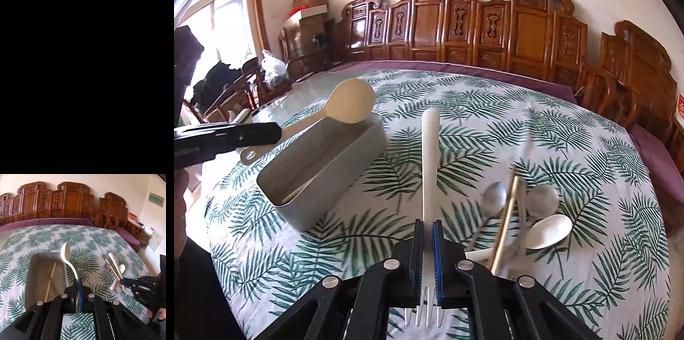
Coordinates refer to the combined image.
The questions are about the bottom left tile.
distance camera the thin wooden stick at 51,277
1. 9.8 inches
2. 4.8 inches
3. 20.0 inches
1.
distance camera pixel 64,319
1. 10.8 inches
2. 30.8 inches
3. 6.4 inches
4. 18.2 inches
3.
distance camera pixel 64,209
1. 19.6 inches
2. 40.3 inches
2.
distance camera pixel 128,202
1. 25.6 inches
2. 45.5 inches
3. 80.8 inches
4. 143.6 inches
2.
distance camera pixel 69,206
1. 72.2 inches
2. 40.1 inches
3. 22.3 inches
2.
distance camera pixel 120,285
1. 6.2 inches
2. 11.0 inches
2.
